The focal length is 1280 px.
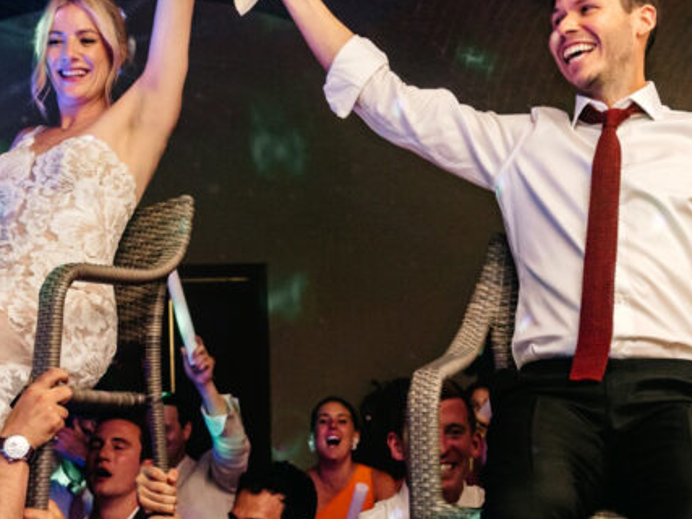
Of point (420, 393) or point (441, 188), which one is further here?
point (441, 188)

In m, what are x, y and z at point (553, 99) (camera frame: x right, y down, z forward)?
(1.40, -1.08, 8.75)

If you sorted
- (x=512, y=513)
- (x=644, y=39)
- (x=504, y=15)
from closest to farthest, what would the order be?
1. (x=512, y=513)
2. (x=644, y=39)
3. (x=504, y=15)

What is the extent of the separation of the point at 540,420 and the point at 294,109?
22.5ft

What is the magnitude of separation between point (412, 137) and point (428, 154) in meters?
0.06

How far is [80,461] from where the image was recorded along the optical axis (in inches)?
181

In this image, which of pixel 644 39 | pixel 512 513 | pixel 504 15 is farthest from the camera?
pixel 504 15

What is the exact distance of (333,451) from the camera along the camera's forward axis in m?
4.58

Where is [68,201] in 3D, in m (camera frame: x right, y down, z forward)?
(-0.62, -0.13, 2.85)

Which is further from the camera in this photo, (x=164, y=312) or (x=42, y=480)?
(x=164, y=312)

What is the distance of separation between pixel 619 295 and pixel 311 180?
6.58m

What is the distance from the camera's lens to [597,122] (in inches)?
109

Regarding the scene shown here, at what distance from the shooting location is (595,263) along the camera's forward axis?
2588 mm

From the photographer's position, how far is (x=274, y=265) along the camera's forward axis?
9.04 meters

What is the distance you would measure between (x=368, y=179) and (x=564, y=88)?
4.96ft

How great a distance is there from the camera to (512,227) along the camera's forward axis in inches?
110

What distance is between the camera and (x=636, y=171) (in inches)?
106

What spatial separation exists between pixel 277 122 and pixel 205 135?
532mm

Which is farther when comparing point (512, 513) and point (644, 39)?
point (644, 39)

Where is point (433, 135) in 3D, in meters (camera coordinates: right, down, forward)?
(0.19, -0.27, 2.84)

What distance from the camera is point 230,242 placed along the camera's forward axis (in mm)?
8965

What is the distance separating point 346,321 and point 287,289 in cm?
48

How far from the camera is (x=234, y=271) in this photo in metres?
8.99
